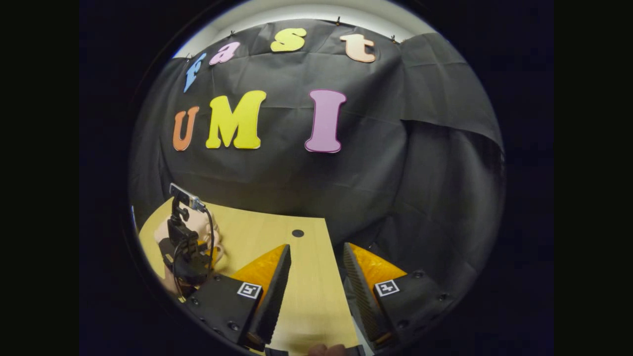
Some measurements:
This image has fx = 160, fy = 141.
How far back from the lens is the spot at (x=432, y=176)? A rough figure will do. Write numbers in words.
six hundred seventeen millimetres
Estimate how far from the lens the spot at (x=266, y=124) is. A rough figure will do. Write numbers in words.
six hundred ninety-six millimetres
How far apart are the spot at (x=366, y=134) and the spot at (x=266, y=124) in real space, point to point? A rough figure will do. Write numbers in words.
four hundred ninety-three millimetres
I'm trying to tell which is farther from the camera, the spot at (x=366, y=134) or the spot at (x=366, y=234).
the spot at (x=366, y=234)
Checking: how far is the spot at (x=448, y=212) from my camera right now? A rough figure will do. Write numbers in words.
five hundred twenty millimetres
does the camera sit more than 330 millimetres from the spot at (x=237, y=162)
yep
